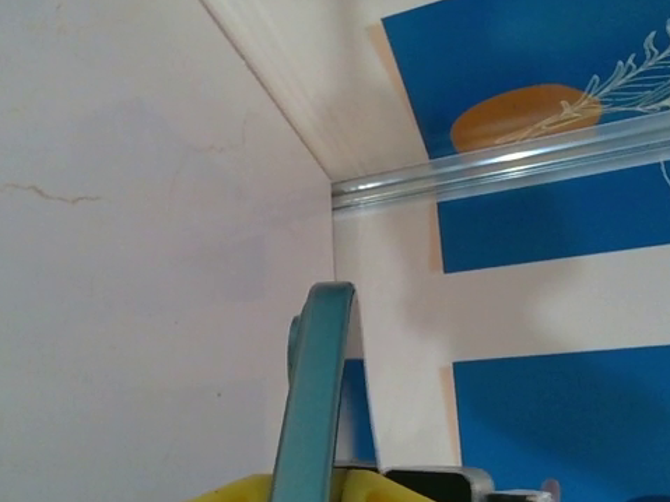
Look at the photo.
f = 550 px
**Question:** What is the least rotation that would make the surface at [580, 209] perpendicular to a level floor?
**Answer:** 1°

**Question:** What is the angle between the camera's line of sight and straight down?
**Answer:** 74°

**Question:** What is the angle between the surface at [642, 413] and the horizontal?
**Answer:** 88°

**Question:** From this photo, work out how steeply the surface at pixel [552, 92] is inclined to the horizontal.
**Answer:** 89°

